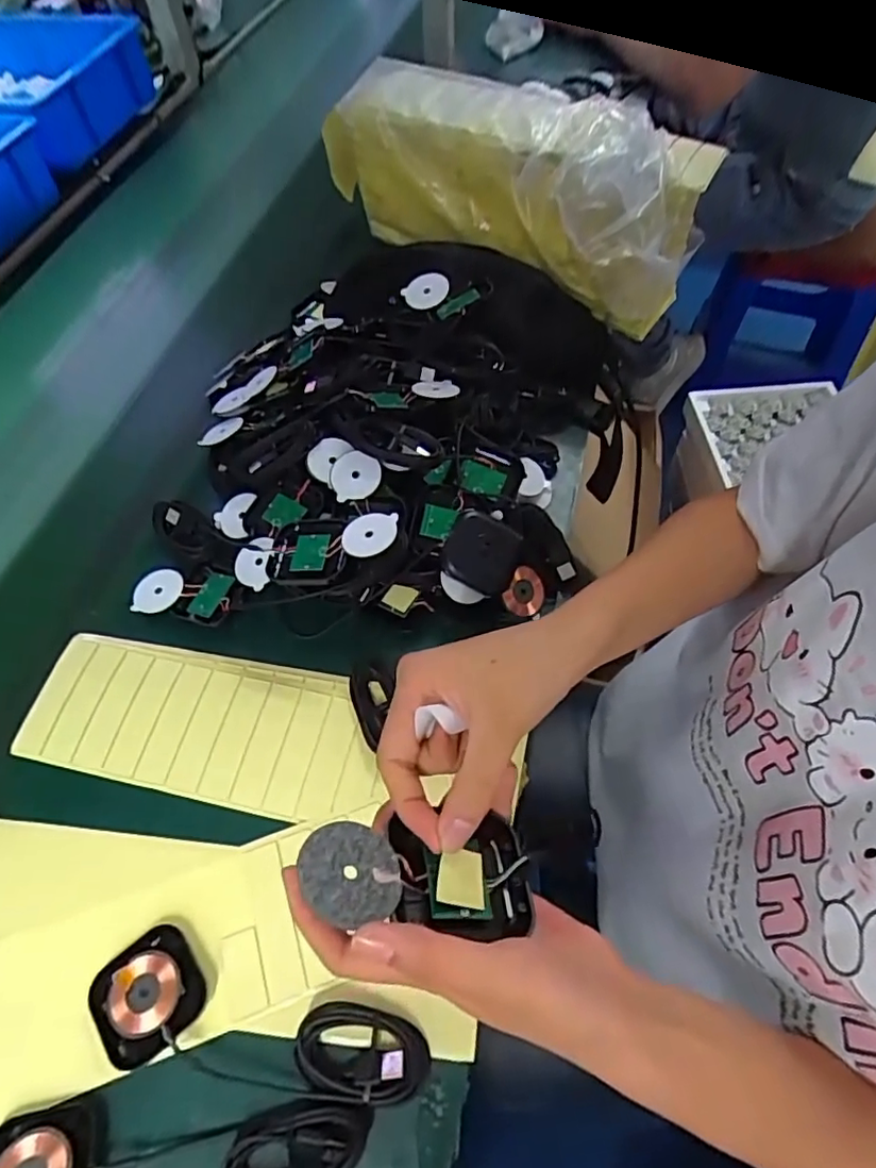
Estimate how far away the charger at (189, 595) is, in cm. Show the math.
Edge pixels: (132, 590), (232, 604)
True size ≈ 8.2 cm
Apparent size = √((232 - 132)² + (604 - 590)²) = 101 px
Focal length ≈ 620 px
Distance from the camera = focal length · true size / apparent size = 620 · 8.2 / 101 = 50.3 cm
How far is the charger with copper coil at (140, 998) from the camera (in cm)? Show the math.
Edge pixels: (97, 1031), (197, 963)
True size ≈ 7.3 cm
Apparent size = √((197 - 97)² + (1031 - 963)²) = 121 px
Distance from the camera = focal length · true size / apparent size = 620 · 7.3 / 121 = 37.4 cm
